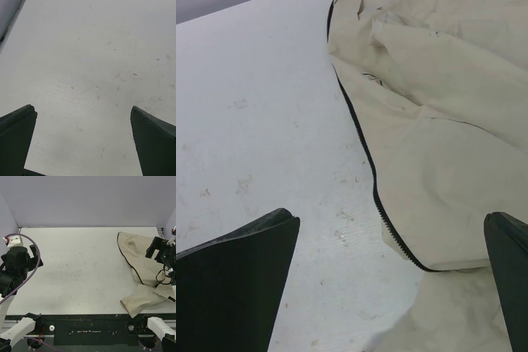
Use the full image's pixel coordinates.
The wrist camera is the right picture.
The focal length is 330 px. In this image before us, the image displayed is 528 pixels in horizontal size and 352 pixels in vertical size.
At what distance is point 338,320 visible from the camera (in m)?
0.462

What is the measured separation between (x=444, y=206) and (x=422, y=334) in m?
0.157

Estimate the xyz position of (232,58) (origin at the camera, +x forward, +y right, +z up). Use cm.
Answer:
(61.7, -21.2, 21.1)

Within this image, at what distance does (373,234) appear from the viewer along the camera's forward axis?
1.548ft

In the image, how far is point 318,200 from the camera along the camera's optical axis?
1.669 ft

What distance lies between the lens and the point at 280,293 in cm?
13.7

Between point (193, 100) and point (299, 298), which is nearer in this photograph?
point (299, 298)

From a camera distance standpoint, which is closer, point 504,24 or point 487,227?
point 487,227

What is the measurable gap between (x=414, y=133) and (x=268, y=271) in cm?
29.4

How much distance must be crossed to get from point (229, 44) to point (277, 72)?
0.122 meters

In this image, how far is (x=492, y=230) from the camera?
0.435 ft

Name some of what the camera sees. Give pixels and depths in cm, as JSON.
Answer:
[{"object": "dark zipper", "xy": [370, 160], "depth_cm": 46.1}]

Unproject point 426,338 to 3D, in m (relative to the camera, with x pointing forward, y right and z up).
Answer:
(0.368, 0.086, -0.188)

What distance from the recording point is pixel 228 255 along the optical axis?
0.326 ft

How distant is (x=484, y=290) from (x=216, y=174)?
0.453 m

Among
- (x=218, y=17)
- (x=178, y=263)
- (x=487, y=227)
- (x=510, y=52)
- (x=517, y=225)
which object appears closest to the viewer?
(x=178, y=263)

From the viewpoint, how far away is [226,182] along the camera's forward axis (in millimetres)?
565

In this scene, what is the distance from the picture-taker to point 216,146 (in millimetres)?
586
